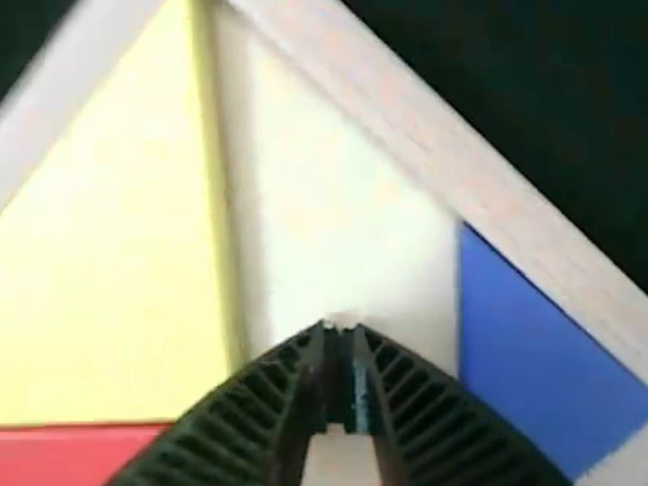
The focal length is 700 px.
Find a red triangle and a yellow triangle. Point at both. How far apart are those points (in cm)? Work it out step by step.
Red triangle: at (25, 482), depth ≈ 14.0 cm
Yellow triangle: at (86, 312), depth ≈ 12.8 cm
Difference in the image plane ≈ 3.9 cm
Depth difference = 14.0 - 12.8 = 1.2 cm
Straight-line distance = √(difference in the image plane² + depth difference²) = √(3.9² + 1.2²) = 4.1 cm
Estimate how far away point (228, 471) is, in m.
0.094
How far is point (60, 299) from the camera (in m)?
0.127
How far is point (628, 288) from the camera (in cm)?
12.4
